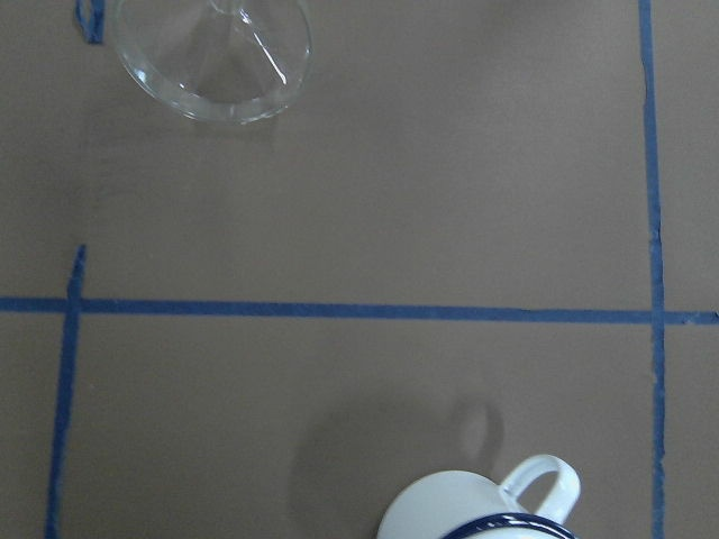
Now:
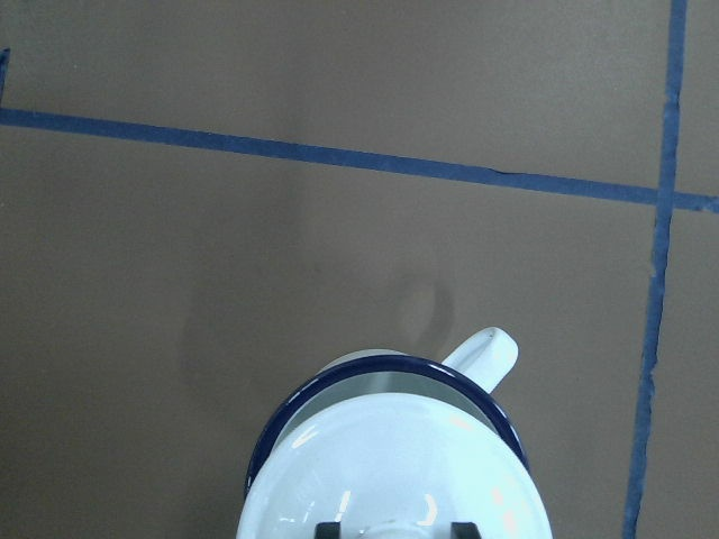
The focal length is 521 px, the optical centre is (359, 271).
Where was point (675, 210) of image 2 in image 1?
[666, 326]
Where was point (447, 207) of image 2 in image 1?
[487, 344]
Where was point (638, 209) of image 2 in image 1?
[637, 329]
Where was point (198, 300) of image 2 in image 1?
[284, 452]
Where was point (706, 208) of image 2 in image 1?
[689, 321]
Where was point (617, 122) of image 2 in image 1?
[614, 259]
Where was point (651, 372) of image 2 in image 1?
[660, 461]
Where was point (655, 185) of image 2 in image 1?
[649, 308]
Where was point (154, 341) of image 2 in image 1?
[249, 495]
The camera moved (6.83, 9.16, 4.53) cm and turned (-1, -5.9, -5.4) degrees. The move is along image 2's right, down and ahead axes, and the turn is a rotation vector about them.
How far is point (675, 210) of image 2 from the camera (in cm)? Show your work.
Same point in image 1: (666, 326)
Lens distortion: small
Corrected for the turn = (666, 326) rotated by (1, 5.9, 5.4) degrees = (736, 354)
Parallax in y = 354 - 210 = 144 px
Pixels from centre = 354 - 271 = 83 px
Depth = (focal length × move down - pixels from centre × move ahead) / parallax = (521 × 9.16 - 83 × 4.53) / 144 = (4772.36 - 375.99) / 144 = 4396.37 / 144 = 30.5 cm
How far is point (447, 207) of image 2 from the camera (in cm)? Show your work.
Same point in image 1: (487, 344)
Lens distortion: small
Corrected for the turn = (487, 344) rotated by (1, 5.9, 5.4) degrees = (538, 351)
Parallax in y = 351 - 207 = 144 px
Pixels from centre = 351 - 271 = 80 px
Depth = (focal length × move down - pixels from centre × move ahead) / parallax = (521 × 9.16 - 80 × 4.53) / 144 = (4772.36 - 362.4) / 144 = 4409.96 / 144 = 30.6 cm
